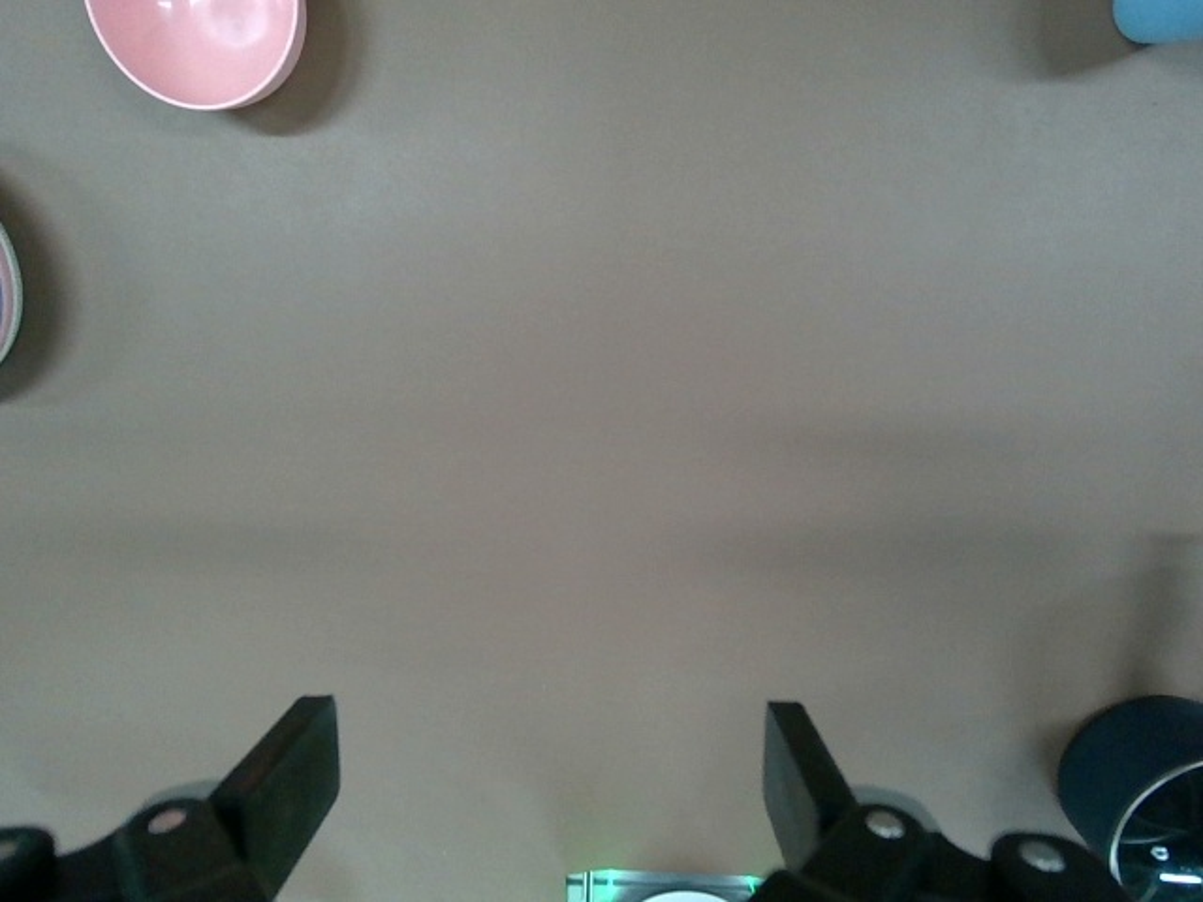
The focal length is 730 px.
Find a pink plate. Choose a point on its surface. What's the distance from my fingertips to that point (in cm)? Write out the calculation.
Where the fingertips would meet: at (558, 718), depth: about 16.4 cm
Pink plate: at (202, 55), depth: about 49.5 cm
Ahead = object depth - fingertip depth = 49.5 - 16.4 = 33.1 cm
Right of the fingertips: about -26.7 cm
Down from the fingertips: about -33.4 cm
Distance = sqrt(ahead^2 + right^2 + down^2) = sqrt(33.1^2 + (-26.7)^2 + (-33.4)^2) = 54.1 cm
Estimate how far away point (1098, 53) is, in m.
0.494
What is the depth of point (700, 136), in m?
0.513
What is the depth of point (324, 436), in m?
0.578
